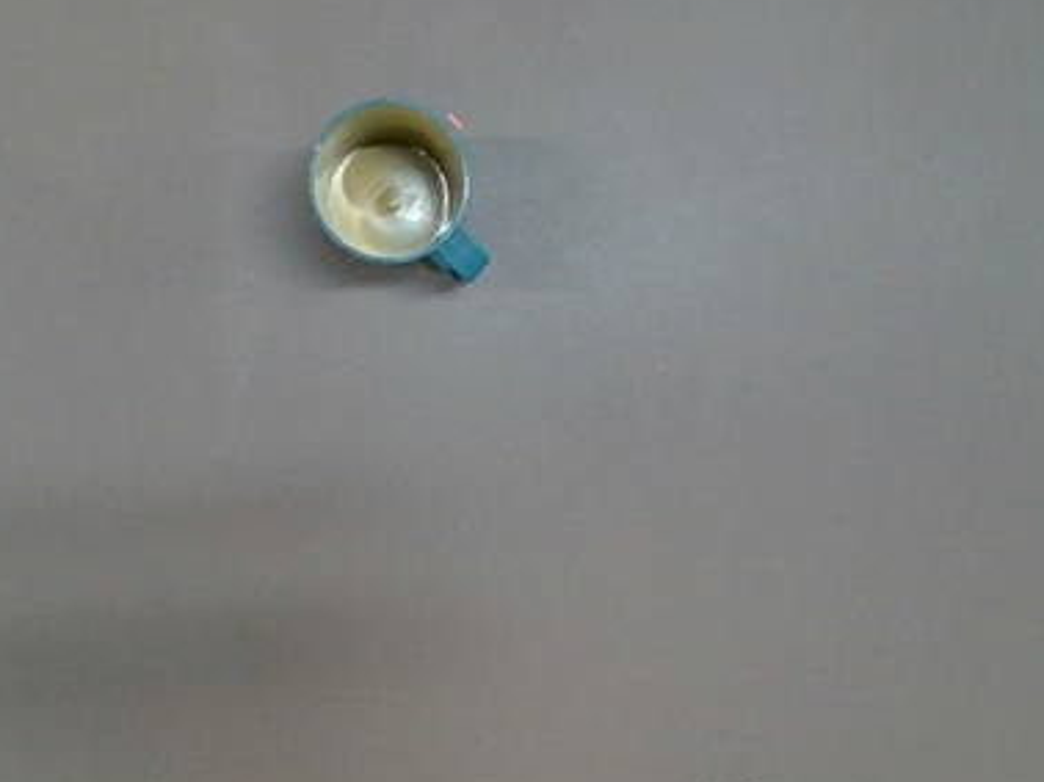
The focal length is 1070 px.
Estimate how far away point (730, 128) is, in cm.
64.5
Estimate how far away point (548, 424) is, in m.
0.655
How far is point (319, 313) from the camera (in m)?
0.644
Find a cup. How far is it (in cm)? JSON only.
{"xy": [388, 172], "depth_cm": 63.6}
